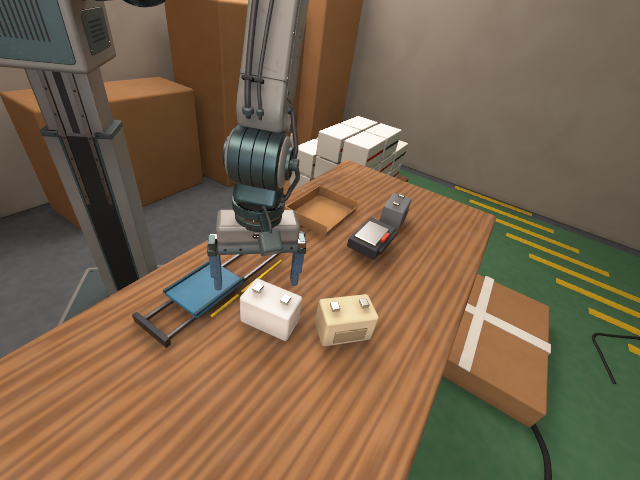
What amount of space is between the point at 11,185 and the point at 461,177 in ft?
11.206

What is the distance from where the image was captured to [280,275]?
2.313 feet

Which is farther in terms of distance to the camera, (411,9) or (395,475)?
(411,9)

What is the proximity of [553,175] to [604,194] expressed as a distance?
0.384 metres

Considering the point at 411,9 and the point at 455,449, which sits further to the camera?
the point at 411,9

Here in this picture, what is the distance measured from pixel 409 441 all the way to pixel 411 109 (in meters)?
3.069

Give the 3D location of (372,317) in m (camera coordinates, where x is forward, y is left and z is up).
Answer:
(0.556, -0.094, -0.138)

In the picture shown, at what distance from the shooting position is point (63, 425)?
16.73 inches

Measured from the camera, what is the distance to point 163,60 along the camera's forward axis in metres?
2.238

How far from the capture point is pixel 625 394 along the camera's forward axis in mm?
1479

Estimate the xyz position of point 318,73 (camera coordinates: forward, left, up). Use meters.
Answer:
(2.569, 0.012, 1.370)

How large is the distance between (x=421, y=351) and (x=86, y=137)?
984 millimetres

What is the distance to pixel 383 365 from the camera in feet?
1.843

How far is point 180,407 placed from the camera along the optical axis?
0.462 m

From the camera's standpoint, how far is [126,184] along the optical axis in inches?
37.67

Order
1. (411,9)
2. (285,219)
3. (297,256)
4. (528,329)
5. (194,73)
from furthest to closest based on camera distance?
(411,9), (194,73), (528,329), (297,256), (285,219)

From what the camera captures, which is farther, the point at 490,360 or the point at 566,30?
the point at 566,30

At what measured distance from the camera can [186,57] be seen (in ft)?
6.835

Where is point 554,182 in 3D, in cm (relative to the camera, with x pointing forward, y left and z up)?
(265.3, -199.2, 48.9)

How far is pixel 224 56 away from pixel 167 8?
0.500 meters

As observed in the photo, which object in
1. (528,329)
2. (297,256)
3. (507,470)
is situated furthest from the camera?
(528,329)

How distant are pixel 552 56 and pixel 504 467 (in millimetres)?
2686

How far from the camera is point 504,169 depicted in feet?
9.223
